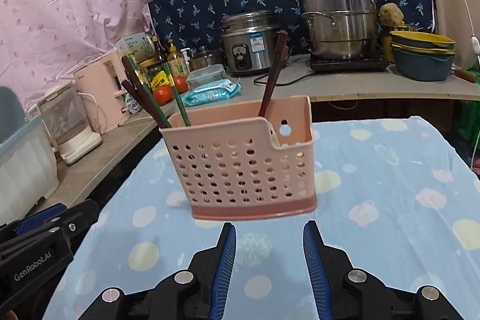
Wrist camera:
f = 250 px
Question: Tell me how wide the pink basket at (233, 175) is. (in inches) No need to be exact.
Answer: Roughly 7 in.

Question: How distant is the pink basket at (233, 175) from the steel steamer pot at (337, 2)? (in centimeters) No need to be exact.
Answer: Roughly 71 cm.

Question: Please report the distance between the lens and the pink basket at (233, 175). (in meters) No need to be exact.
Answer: Roughly 0.31 m.

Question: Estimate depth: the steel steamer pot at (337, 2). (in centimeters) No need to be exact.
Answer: Roughly 66 cm.

